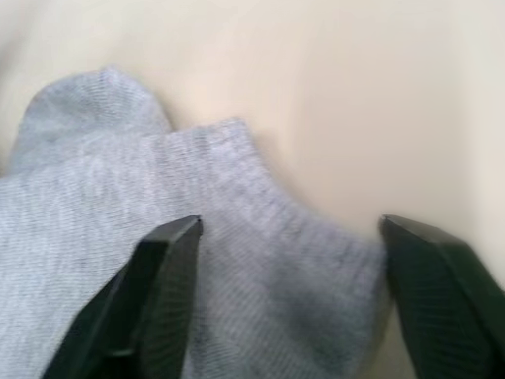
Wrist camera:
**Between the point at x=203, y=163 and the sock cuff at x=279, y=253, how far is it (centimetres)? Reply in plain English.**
Around 3.5cm.

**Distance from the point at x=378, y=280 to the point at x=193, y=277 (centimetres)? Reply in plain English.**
Around 4.1cm, point to point.

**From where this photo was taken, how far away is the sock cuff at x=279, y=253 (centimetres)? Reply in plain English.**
The sock cuff at x=279, y=253 sits about 9.5cm away.

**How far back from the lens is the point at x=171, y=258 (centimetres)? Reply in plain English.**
Close to 7.4cm.

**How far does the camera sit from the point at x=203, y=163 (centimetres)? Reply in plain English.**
Roughly 11.1cm.

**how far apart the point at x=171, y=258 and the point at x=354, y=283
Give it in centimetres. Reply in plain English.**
About 4.1cm apart.

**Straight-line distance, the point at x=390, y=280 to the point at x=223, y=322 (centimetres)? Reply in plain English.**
The distance is about 3.9cm.

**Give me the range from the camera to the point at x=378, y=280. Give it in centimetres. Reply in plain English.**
Depth: 8.5cm.

